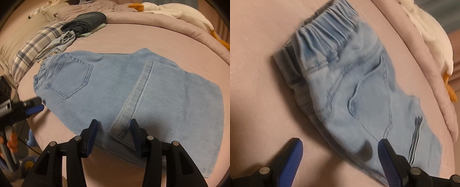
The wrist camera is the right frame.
Prompt: Can you tell me whether the spot at x=281, y=148 or the jeans at x=354, y=90 is closer to the camera? Answer in a sentence.
Response: It's the spot at x=281, y=148.

Prompt: Measure the white goose plush at x=427, y=26 to the jeans at x=354, y=90, straight line. Answer in a sentence.
Response: It comes to 31.1 inches.

Prompt: How far apart are the spot at x=281, y=148 and the spot at x=384, y=68 in real space, point to point? Tell me briefly.
Response: Straight line: 5.8 inches.

Prompt: distance from the spot at x=256, y=18 to the spot at x=419, y=40? Answer in a sentence.
Response: They're about 24.9 inches apart.

Prompt: depth from camera for the white goose plush at x=427, y=26
Tell me briefly.
Response: Close to 26.5 inches.

Prompt: Measure how far the spot at x=339, y=7 and the spot at x=370, y=3 are from each other. Answer in a sentence.
Response: I'd say 16.7 inches.

Prompt: distance camera the spot at x=339, y=7
Answer in a sentence.
Response: It's 4.4 inches away.

Prompt: Relative to the camera, is the spot at x=384, y=68 farther off than the spot at x=370, y=3?
Response: No.

